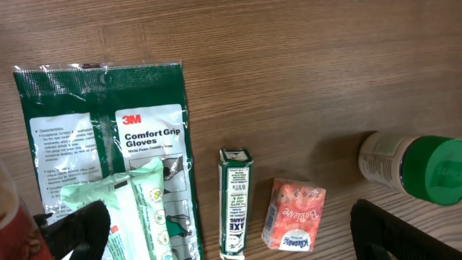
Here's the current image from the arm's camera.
**Starting from the centre of the picture, which direction leads toward the green-lidded jar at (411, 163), right or left?**
right

**To find the green-lidded jar in the image after spotting the pale green sachet at (111, 191), should I look right or left?**
right

**If someone looks at a mirrored copy of this photo, which side, left or right, should they search for the pale green sachet at (111, 191)?**
right

